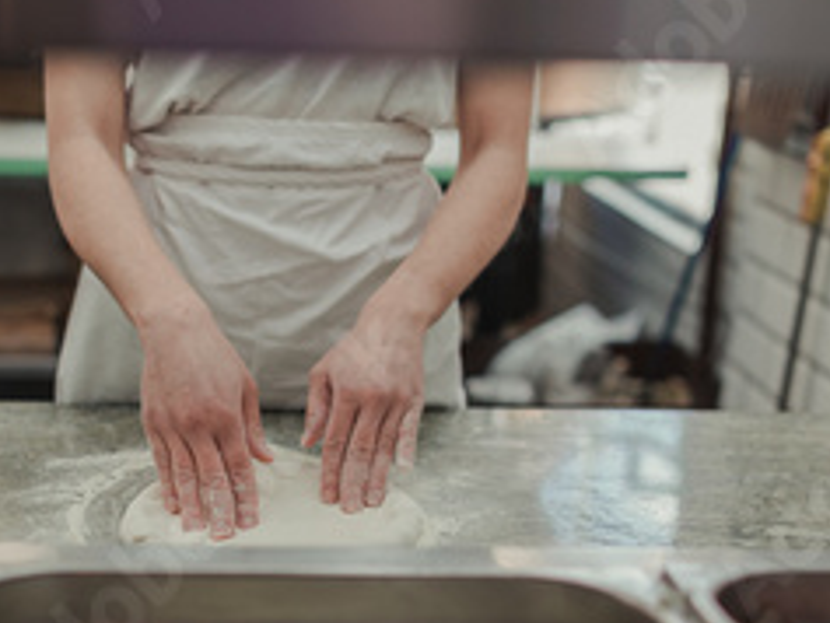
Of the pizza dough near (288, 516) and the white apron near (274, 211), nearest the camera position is the pizza dough.
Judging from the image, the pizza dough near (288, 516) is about 0.23 m long.
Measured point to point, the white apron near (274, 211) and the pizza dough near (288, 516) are 0.44 m apart.
